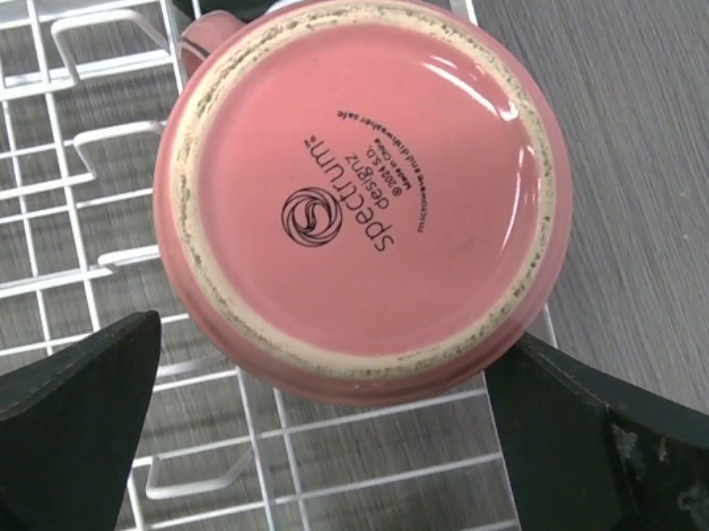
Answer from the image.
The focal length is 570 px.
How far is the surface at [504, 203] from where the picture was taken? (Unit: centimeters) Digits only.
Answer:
11.4
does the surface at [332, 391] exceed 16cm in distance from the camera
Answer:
No.
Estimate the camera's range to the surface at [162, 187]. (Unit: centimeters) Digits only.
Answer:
11.1
